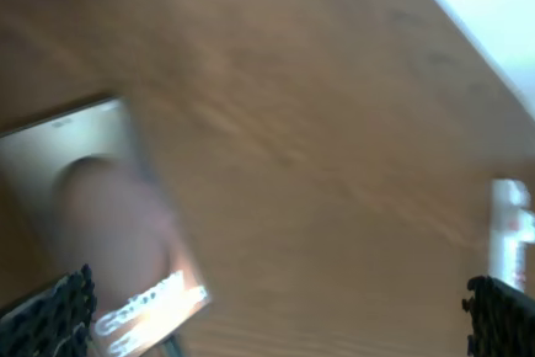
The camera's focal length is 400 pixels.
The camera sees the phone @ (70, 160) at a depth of 23.9 centimeters.
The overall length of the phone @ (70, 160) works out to 15.9 centimeters.
